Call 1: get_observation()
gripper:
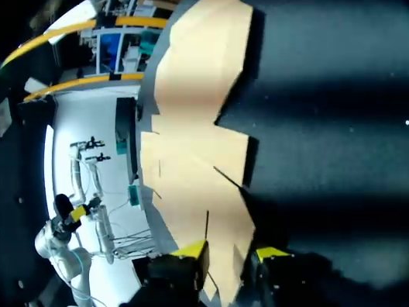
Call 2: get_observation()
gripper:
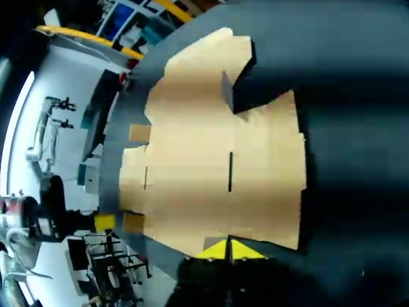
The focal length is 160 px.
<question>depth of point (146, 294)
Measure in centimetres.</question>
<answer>153.0 cm</answer>
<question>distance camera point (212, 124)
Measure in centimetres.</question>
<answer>21.2 cm</answer>
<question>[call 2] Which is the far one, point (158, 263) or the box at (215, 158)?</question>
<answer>point (158, 263)</answer>
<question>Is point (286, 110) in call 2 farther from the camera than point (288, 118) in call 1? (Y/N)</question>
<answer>Y</answer>
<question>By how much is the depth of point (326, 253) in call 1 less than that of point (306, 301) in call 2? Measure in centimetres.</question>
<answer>2.6 cm</answer>
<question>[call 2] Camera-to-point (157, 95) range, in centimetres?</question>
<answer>35.0 cm</answer>
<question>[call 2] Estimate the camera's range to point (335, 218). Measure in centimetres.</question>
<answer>9.4 cm</answer>
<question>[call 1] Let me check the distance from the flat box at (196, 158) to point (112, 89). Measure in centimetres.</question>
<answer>361.0 cm</answer>
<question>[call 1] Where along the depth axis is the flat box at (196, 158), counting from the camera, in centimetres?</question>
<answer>17.2 cm</answer>
